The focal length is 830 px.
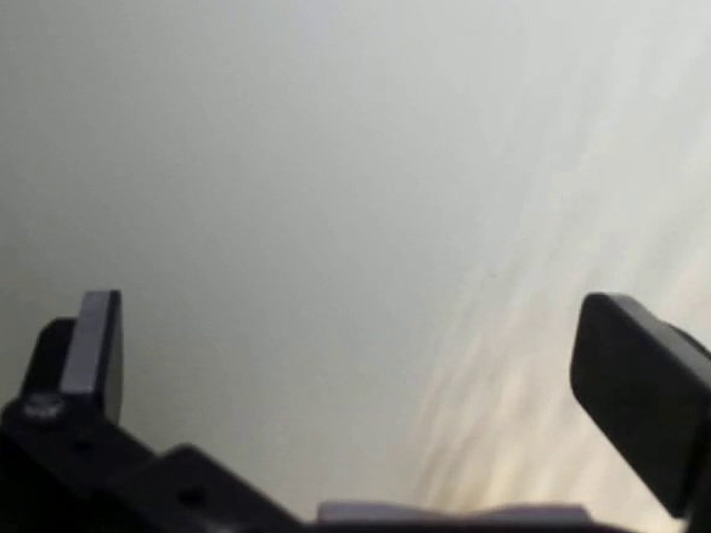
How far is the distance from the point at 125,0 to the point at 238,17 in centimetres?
3.4

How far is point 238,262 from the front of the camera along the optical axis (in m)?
0.277

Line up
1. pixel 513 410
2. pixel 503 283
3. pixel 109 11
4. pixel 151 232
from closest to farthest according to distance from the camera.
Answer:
pixel 109 11 < pixel 151 232 < pixel 503 283 < pixel 513 410

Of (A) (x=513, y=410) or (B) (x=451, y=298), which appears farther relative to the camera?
(A) (x=513, y=410)

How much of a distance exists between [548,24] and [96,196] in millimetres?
146

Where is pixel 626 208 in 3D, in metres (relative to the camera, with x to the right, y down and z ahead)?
(0.082, -0.019, 0.283)

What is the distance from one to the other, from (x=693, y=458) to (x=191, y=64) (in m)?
0.170

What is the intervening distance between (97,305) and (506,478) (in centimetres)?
22.0

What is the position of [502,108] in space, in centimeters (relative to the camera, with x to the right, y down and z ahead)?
(4.3, -4.8, 26.4)

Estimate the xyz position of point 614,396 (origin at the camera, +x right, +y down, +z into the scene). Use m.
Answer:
(0.045, 0.023, 0.164)

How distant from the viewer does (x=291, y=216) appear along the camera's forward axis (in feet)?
0.891

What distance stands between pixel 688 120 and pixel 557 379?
95 mm

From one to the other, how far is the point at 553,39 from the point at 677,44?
3.5cm

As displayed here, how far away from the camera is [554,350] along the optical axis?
0.304 metres

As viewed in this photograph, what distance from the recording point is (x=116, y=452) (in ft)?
0.336

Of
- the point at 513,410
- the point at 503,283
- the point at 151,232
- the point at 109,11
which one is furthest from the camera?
the point at 513,410

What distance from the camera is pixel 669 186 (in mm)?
281

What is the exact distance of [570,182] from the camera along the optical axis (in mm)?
277

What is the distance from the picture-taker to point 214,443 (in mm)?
309

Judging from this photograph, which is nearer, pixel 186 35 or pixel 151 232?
pixel 186 35

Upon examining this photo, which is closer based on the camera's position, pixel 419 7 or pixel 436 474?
pixel 419 7

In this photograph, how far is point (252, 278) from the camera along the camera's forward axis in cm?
28.0

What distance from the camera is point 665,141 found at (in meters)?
0.274
